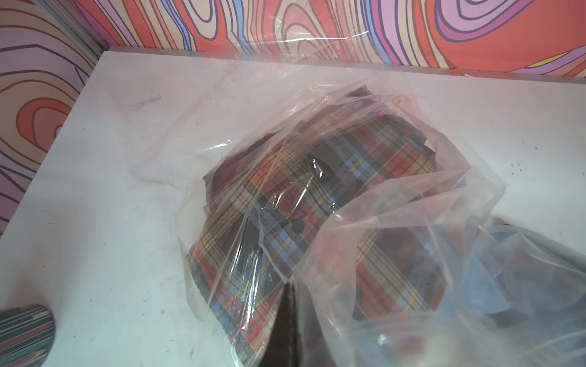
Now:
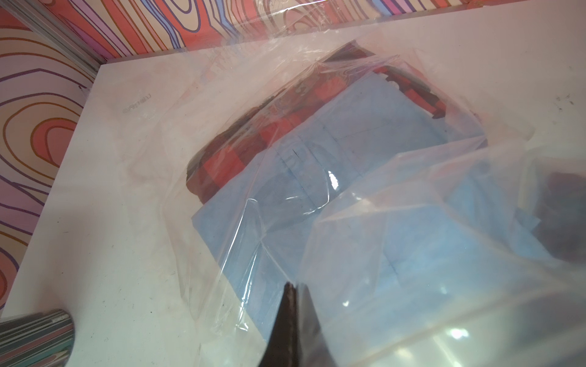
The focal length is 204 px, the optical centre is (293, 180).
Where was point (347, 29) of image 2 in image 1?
[354, 69]
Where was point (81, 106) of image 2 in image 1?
[77, 91]
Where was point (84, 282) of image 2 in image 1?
[70, 278]
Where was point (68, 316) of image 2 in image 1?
[48, 313]
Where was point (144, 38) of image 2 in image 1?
[156, 34]
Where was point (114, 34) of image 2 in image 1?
[125, 24]
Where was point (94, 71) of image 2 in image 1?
[95, 55]
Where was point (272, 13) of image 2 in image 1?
[288, 40]
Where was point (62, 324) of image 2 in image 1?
[43, 321]
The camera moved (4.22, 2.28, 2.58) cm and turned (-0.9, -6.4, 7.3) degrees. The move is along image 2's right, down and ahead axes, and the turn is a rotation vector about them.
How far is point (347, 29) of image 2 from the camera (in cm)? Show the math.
In image 1: (354, 69)
Lens distortion: small, but non-square pixels can throw off triangulation
Estimated depth ≈ 37.2 cm
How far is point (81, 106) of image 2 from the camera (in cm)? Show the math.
In image 1: (77, 91)
Lens distortion: small, but non-square pixels can throw off triangulation
Estimated depth ≈ 46.2 cm
